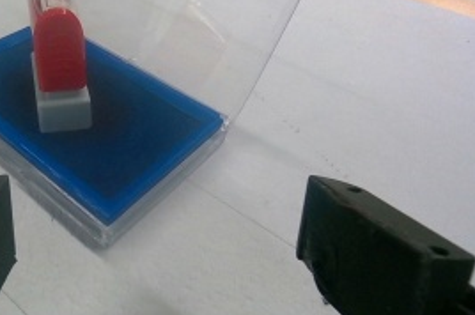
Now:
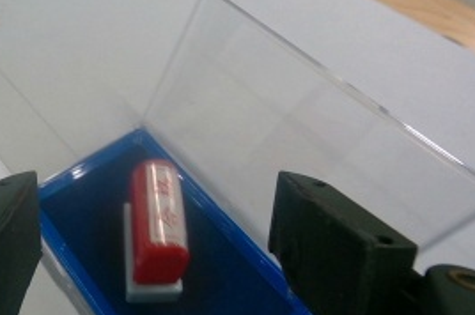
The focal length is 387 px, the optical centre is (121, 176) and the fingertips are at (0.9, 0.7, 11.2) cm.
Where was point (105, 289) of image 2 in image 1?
[19, 126]
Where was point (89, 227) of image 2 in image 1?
[0, 87]
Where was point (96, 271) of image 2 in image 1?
[12, 118]
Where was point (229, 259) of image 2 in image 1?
[138, 95]
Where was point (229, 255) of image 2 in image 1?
[137, 92]
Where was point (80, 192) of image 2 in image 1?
out of view
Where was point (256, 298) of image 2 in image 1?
[165, 118]
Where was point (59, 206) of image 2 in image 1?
out of view
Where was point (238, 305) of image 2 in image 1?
[149, 123]
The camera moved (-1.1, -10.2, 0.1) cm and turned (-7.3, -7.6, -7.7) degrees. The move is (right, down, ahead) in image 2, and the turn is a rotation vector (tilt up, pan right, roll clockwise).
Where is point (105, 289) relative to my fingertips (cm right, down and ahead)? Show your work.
Same point in image 1: (19, 126)
Lens distortion: small
With the camera's turn undone = (19, 126) rotated by (7.3, 7.6, 7.7) degrees = (81, 67)
Parallax in y = 67 − 289 = -222 px
Pixels from centre = 67 − 176 = -109 px
Depth = (focal length × move down − pixels from centre × move ahead) / parallax = (387 × (-10.2) − (-109) × 0.1) / (-222) = (-3947.4 − (-10.9)) / (-222) = -3936.5 / (-222) = 17.7 cm
Right of the camera = (x − centre x) × depth / focal length = (105 − 121) × 17.7 / 387 = -0.7 cm
Down from the camera = (y − centre y) × depth / focal length = (289 − 176) × 17.7 / 387 = 5.2 cm
From the fingertips = (right, down, depth) − fingertips = (-0.7, 5.2, 17.7) − (0.9, 0.7, 11.2) = (-1.6, 4.5, 6.5) cm
Would the fingertips close on that exact spot? no
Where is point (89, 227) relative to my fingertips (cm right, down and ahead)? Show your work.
Same point in image 1: (0, 87)
Lens distortion: small
With the camera's turn undone = (0, 87) rotated by (7.3, 7.6, 7.7) degrees = (67, 24)
Parallax in y = 24 − 227 = -203 px
Pixels from centre = 24 − 176 = -152 px
Depth = (focal length × move down − pixels from centre × move ahead) / parallax = (387 × (-10.2) − (-152) × 0.1) / (-203) = (-3947.4 − (-15.2)) / (-203) = -3932.2 / (-203) = 19.4 cm
Right of the camera = (x − centre x) × depth / focal length = (89 − 121) × 19.4 / 387 = -1.6 cm
Down from the camera = (y − centre y) × depth / focal length = (227 − 176) × 19.4 / 387 = 2.6 cm
From the fingertips = (right, down, depth) − fingertips = (-1.6, 2.6, 19.4) − (0.9, 0.7, 11.2) = (-2.5, 1.9, 8.2) cm
Would the fingertips close on that exact spot? no
